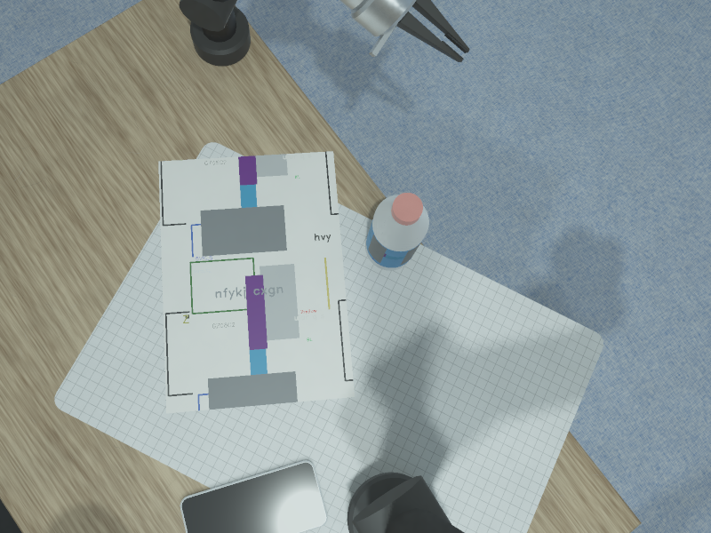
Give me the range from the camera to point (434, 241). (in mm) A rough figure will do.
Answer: 1507
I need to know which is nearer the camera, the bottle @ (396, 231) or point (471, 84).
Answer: bottle @ (396, 231)
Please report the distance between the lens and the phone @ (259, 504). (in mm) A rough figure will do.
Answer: 776
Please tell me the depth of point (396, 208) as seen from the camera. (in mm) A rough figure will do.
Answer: 705
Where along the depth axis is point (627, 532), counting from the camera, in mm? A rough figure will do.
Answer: 803
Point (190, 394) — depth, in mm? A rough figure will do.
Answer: 804
